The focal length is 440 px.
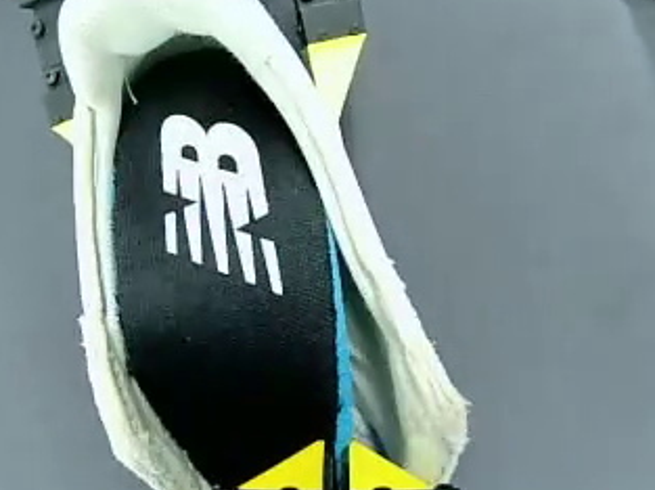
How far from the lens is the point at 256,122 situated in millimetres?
114

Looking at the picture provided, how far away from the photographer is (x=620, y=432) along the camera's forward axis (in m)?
0.190

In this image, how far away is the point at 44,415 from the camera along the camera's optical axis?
180 millimetres

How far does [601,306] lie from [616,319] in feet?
0.043

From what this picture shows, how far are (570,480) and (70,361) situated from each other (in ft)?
0.882

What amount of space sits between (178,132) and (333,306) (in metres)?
0.062

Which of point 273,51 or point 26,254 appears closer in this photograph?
point 273,51

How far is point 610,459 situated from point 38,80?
0.377 metres

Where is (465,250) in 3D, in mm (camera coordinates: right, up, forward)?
(62, -2, 190)

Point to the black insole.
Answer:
[224, 271]

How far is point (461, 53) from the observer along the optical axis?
19.3cm

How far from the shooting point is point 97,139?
104mm

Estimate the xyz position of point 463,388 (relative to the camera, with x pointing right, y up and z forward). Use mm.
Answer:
(63, -65, 188)

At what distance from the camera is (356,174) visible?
0.190m

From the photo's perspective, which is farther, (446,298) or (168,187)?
(446,298)

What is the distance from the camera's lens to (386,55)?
192 millimetres

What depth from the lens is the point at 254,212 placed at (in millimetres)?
113
